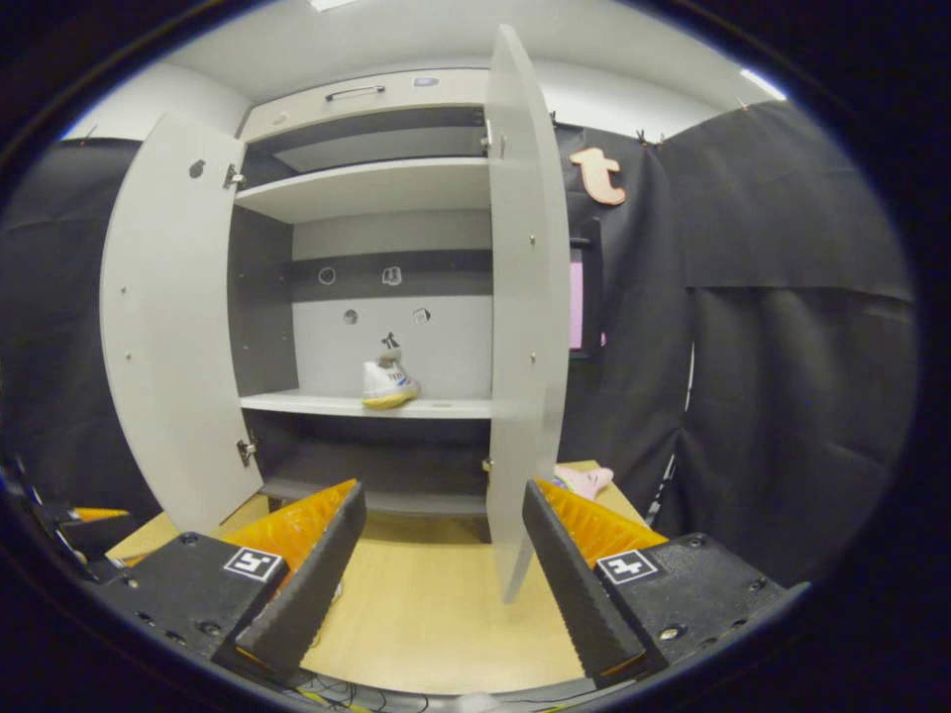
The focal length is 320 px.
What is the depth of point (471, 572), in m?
0.42
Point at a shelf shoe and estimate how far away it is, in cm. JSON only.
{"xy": [388, 384], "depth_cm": 45.3}
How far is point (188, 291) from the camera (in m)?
0.34
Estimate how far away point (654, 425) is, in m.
0.88
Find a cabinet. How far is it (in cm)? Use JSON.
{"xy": [362, 248], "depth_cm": 65.0}
